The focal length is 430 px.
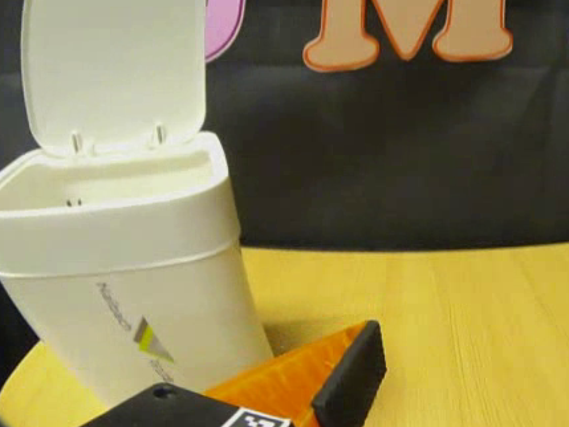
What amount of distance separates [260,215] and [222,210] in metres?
0.492

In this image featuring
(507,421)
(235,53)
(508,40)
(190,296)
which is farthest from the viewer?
(235,53)

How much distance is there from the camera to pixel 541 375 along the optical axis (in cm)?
35.9

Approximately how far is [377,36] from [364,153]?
0.211m

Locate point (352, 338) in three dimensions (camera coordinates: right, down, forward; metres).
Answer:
(0.021, 0.053, 0.152)

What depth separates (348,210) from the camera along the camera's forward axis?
0.722 m

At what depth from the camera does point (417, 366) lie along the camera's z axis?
428mm

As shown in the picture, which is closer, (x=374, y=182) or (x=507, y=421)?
(x=507, y=421)

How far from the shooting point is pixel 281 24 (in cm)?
58.2

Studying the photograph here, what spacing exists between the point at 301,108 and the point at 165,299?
1.511 ft

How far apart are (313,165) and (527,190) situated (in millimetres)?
373

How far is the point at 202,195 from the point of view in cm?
25.6

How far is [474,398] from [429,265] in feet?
0.972

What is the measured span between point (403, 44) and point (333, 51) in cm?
10.8

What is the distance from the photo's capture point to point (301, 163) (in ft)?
2.274

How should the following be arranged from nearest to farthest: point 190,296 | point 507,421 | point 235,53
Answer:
1. point 190,296
2. point 507,421
3. point 235,53

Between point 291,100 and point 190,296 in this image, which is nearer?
point 190,296

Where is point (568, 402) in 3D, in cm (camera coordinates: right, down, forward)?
(23.8, 23.3, 31.2)

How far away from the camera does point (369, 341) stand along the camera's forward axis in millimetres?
151

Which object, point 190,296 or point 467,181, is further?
point 467,181

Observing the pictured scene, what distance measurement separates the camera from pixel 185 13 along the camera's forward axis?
354 mm

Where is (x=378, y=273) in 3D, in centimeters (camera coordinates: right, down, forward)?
(13.7, 10.4, 62.5)

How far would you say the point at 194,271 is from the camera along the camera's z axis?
26.8 centimetres
